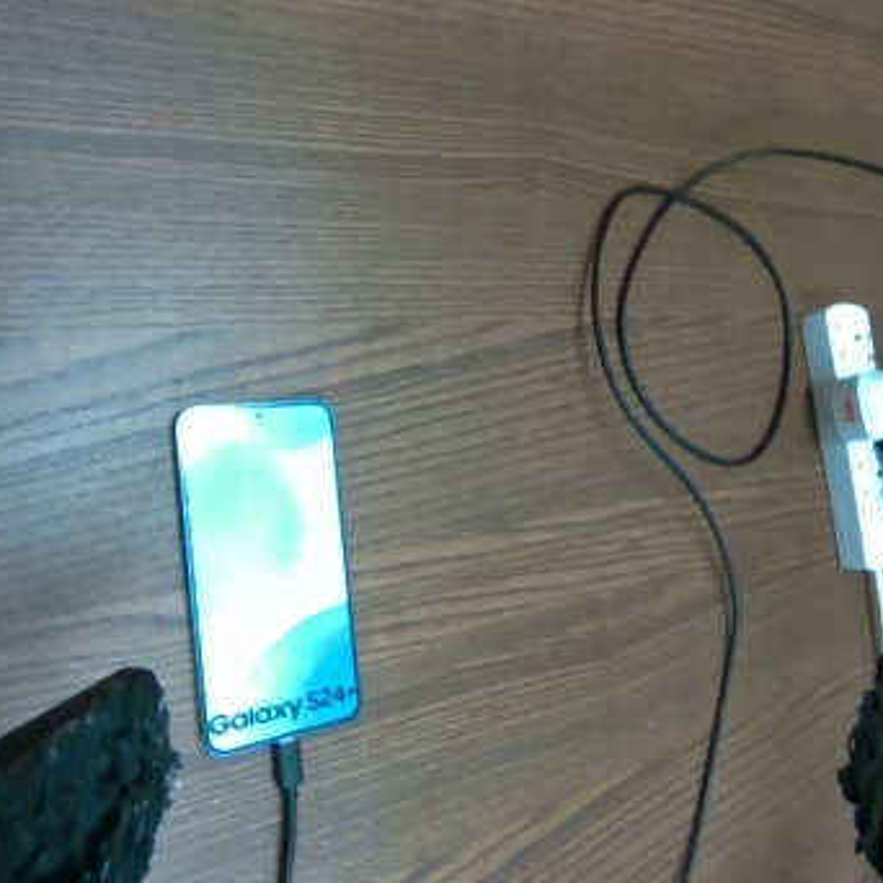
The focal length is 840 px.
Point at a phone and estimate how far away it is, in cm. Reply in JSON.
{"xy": [256, 455], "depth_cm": 39.8}
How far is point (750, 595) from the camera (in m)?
0.60
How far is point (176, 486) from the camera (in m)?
0.38
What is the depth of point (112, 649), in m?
0.36
